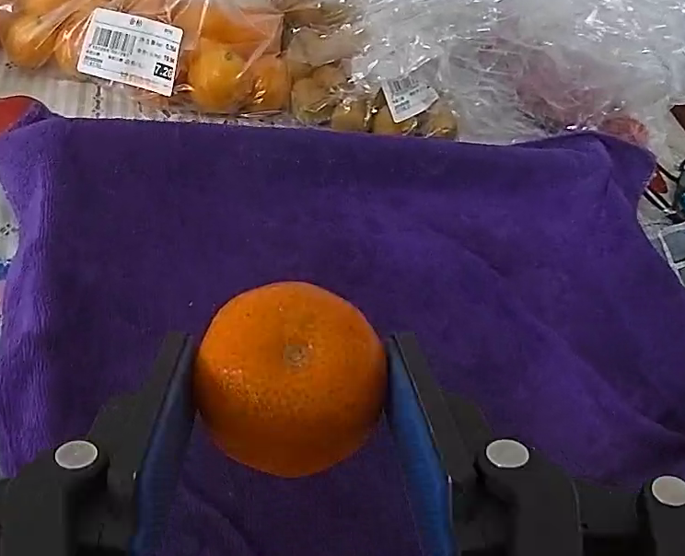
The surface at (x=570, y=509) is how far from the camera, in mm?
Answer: 68
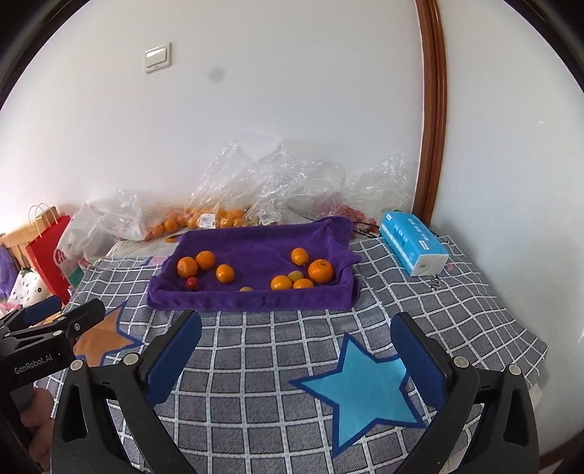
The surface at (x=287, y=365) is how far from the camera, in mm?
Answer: 260
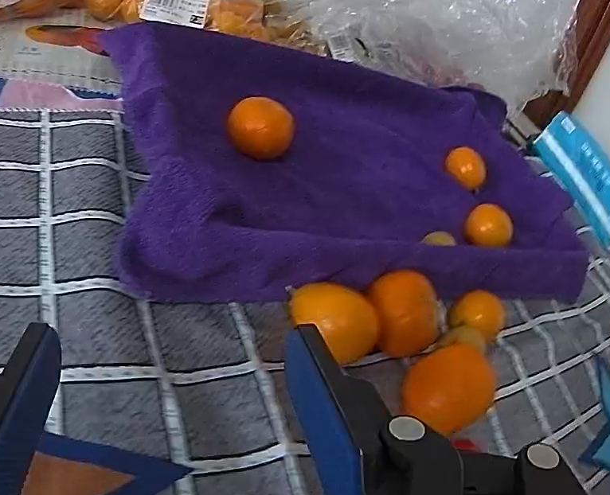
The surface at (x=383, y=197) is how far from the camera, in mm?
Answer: 324
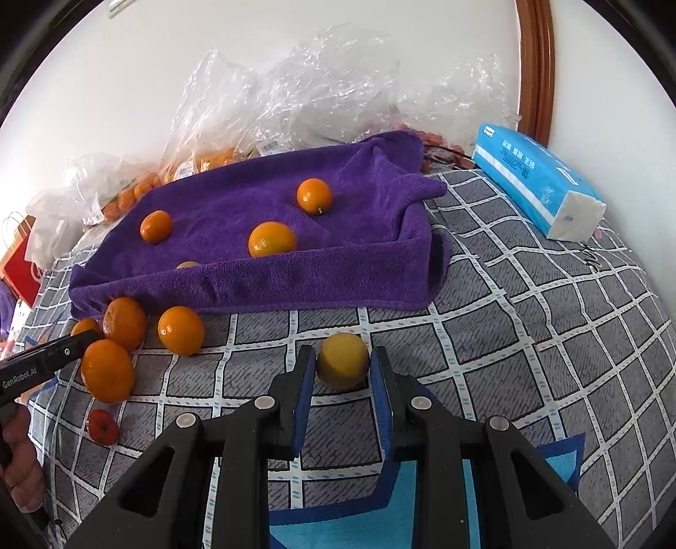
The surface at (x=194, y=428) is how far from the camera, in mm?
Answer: 58
